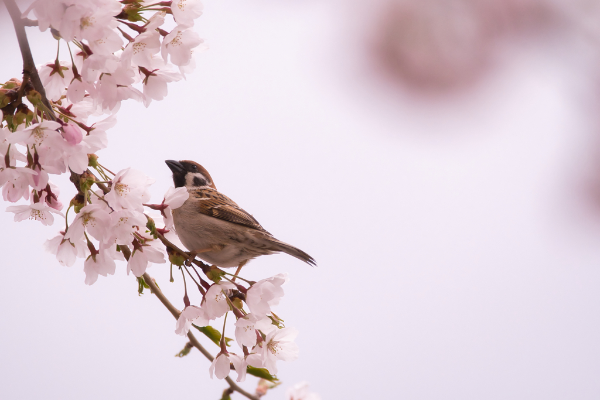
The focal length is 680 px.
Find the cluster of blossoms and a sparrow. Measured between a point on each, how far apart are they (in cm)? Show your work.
Cluster of blossoms: at (248, 324), depth ~ 44.1 cm
Sparrow: at (220, 223), depth ~ 53.4 cm
Difference across the image ~ 6.9 cm
Depth difference = 53.4 - 44.1 = 9.3 cm
Distance = sqrt(difference across the image**2 + depth difference**2) = sqrt(6.9**2 + 9.3**2) = 11.6 cm
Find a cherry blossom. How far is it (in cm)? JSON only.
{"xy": [34, 213], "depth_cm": 45.3}
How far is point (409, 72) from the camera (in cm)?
53.2
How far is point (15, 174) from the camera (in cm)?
42.6
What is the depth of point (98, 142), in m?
0.43
